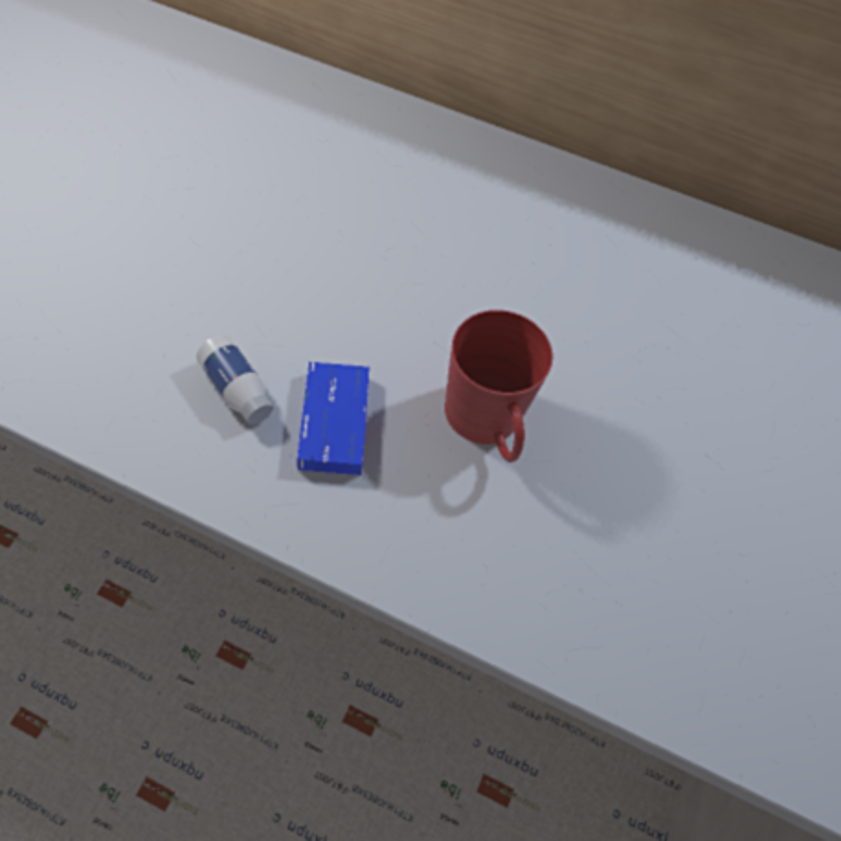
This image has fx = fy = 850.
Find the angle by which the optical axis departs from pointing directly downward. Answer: 30°
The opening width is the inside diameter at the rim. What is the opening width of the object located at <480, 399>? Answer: 3.7 inches
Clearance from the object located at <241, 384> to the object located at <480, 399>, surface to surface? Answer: 6.9 inches
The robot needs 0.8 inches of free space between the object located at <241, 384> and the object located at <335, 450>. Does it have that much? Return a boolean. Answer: True
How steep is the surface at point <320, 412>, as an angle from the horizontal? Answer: 0°
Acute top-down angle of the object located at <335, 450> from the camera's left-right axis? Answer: 88°
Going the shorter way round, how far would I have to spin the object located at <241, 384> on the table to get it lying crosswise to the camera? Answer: 54°
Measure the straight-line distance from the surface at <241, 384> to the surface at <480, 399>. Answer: 9.4 inches
